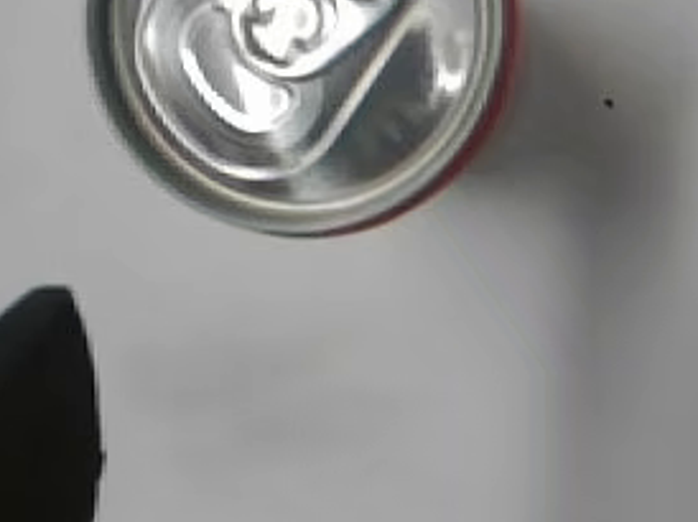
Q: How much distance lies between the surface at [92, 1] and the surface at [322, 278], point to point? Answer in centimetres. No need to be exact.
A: ~15 cm
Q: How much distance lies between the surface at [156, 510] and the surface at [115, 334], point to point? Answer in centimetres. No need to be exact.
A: ~4 cm
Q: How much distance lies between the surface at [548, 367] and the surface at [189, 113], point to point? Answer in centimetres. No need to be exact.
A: ~16 cm
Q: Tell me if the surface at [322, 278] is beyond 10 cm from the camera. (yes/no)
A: yes
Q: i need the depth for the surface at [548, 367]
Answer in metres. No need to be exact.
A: ~0.30 m
